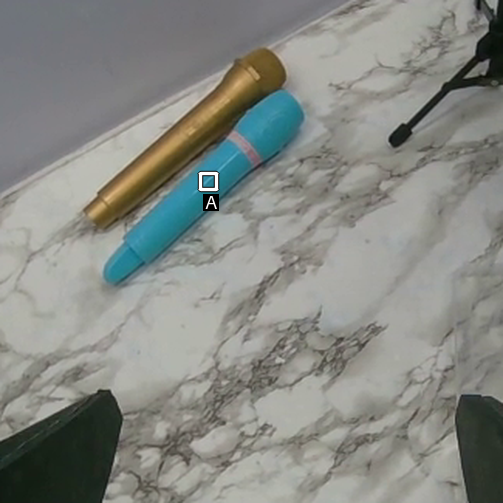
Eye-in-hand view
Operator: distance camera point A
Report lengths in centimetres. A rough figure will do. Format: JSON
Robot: {"estimate_cm": 54}
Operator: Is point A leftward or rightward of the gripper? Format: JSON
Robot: {"estimate": "left"}
